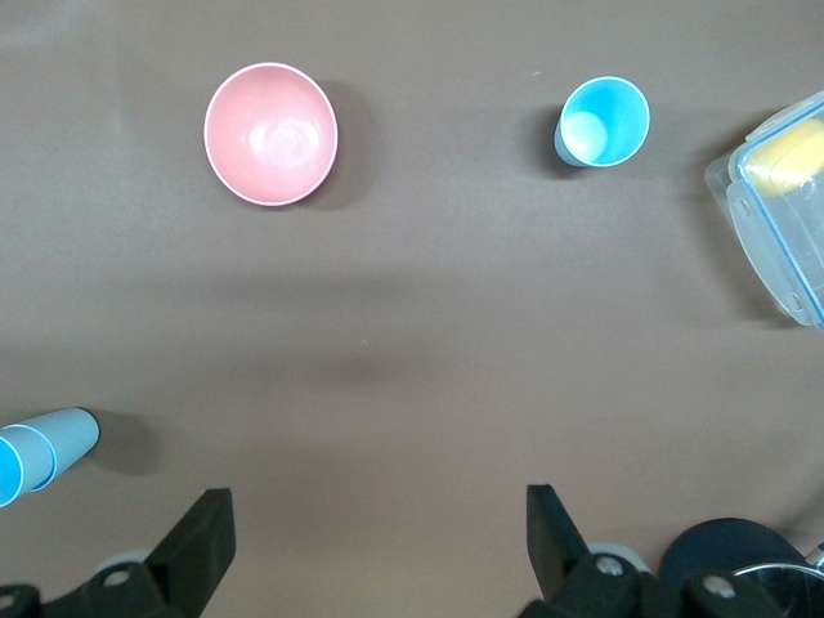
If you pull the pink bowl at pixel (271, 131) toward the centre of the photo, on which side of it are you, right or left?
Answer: right
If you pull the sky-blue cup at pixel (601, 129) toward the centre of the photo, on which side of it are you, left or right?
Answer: left
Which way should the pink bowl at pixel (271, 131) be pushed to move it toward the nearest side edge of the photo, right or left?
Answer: left
